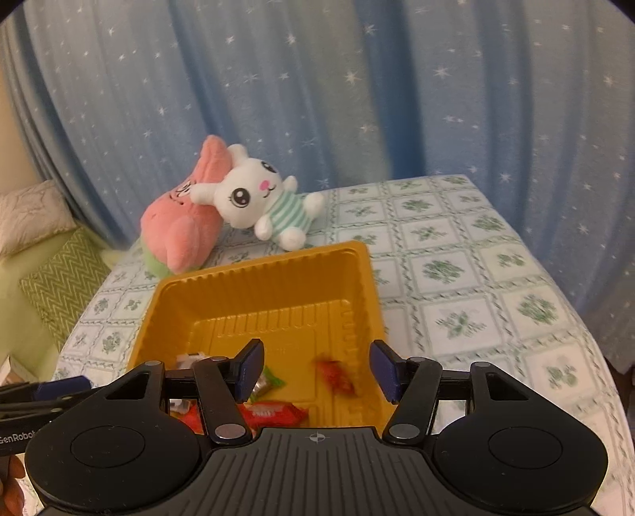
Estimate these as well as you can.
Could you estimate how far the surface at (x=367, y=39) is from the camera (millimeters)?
399mm
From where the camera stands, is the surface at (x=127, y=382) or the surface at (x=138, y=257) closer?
the surface at (x=127, y=382)
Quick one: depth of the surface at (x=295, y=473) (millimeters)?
45mm
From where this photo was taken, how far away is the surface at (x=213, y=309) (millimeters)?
372mm
